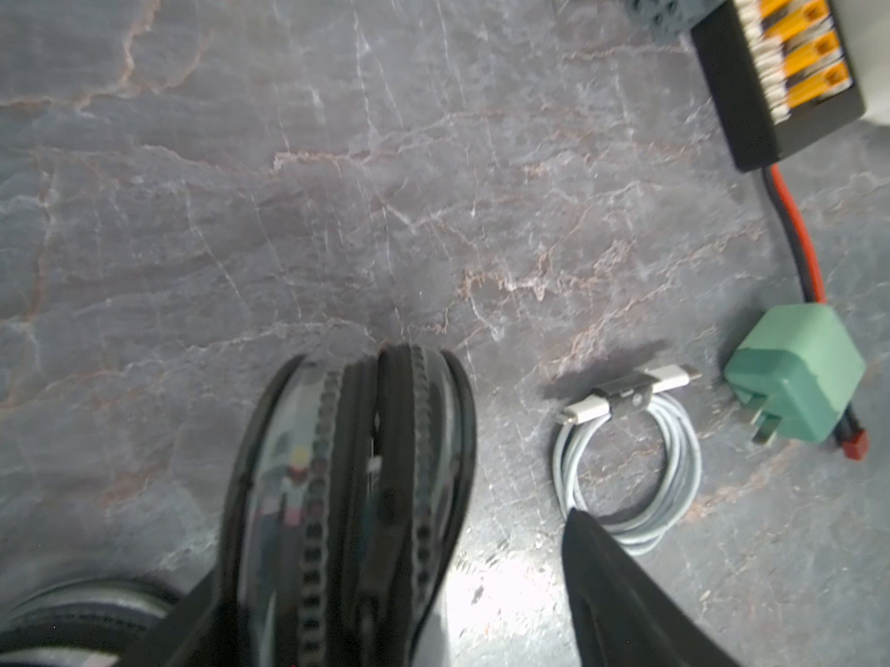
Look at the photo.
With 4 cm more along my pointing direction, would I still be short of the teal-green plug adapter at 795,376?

yes

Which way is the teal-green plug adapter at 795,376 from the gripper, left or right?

right

